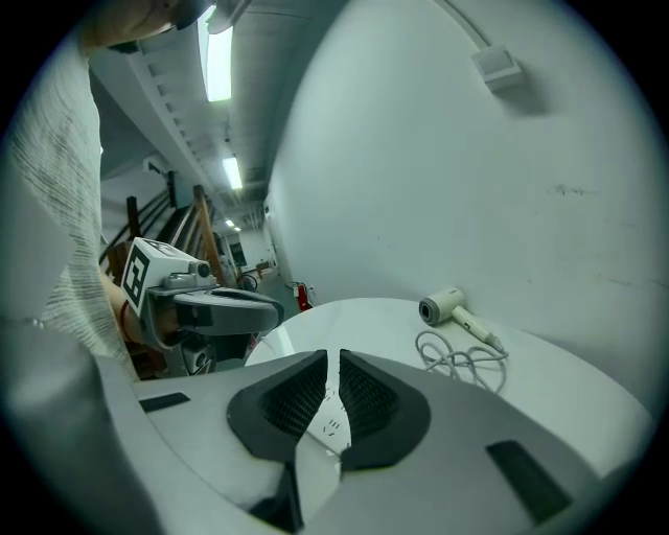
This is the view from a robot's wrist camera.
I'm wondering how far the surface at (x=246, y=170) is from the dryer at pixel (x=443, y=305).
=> 331.0 cm
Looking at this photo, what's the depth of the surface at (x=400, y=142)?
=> 37.9 cm
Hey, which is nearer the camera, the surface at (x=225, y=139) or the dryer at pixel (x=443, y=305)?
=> the dryer at pixel (x=443, y=305)
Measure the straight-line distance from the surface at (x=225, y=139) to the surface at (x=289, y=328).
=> 243.9 cm
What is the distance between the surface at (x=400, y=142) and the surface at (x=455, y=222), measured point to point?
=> 29.0 cm
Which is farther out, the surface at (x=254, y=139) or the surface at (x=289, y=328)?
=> the surface at (x=254, y=139)
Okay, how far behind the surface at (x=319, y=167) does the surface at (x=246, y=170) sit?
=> 147.3 cm
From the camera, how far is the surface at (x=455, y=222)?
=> 33.6 cm
